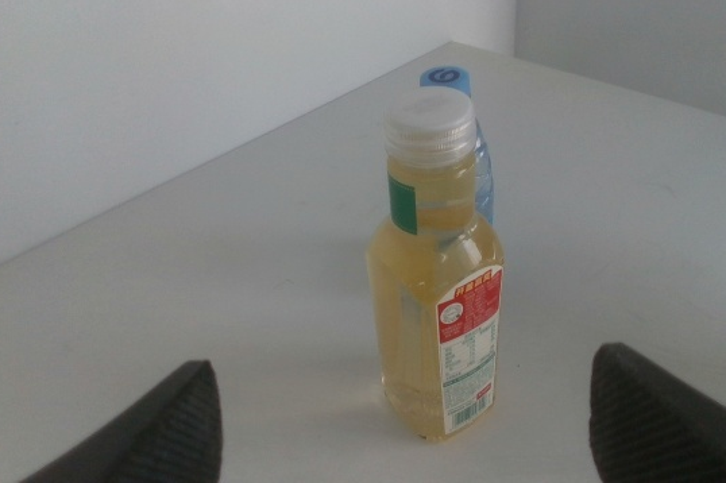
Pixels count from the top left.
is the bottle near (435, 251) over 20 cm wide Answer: No.
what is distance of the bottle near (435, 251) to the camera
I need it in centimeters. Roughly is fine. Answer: Approximately 28 cm.
